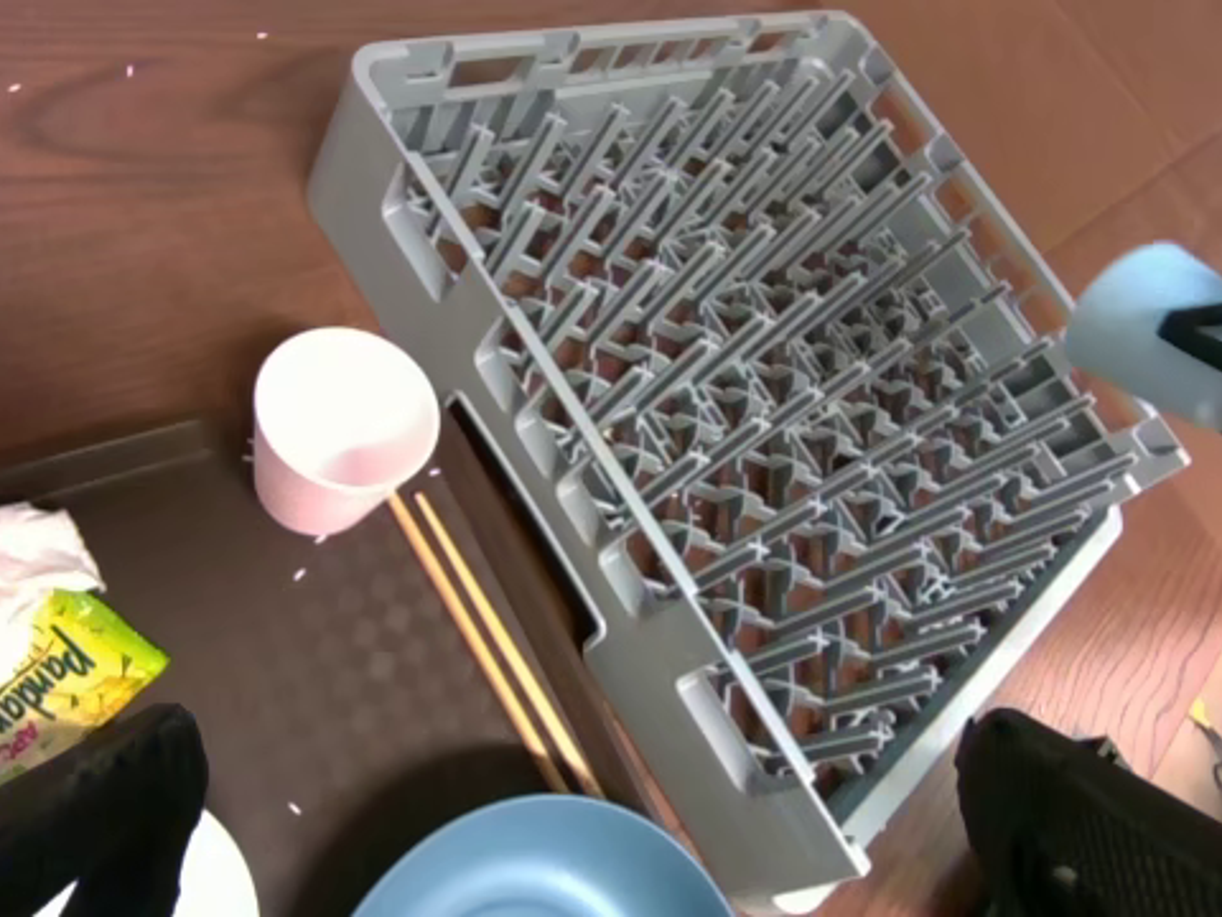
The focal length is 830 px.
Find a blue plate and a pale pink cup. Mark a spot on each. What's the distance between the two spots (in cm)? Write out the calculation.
Blue plate: at (546, 854), depth: about 36.5 cm
Pale pink cup: at (347, 416), depth: about 38.2 cm
Gap across the image: about 21.6 cm
Depth gap = 38.2 - 36.5 = 1.7 cm
Total distance = sqrt(gap across the image^2 + depth gap^2) = sqrt(21.6^2 + 1.7^2) = 21.7 cm
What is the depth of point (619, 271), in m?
0.565
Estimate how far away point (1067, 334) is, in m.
0.455
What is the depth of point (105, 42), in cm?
46.7
